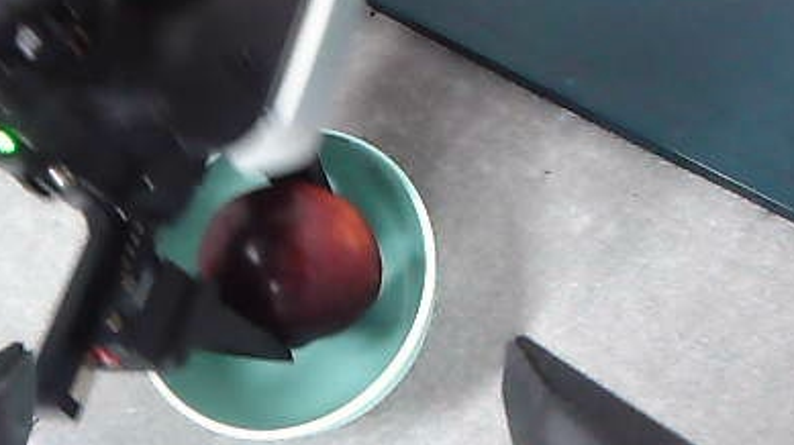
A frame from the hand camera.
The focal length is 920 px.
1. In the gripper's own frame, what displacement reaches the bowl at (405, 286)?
right: 50 mm / down: 97 mm / forward: 193 mm
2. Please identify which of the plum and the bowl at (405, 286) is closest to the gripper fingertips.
plum
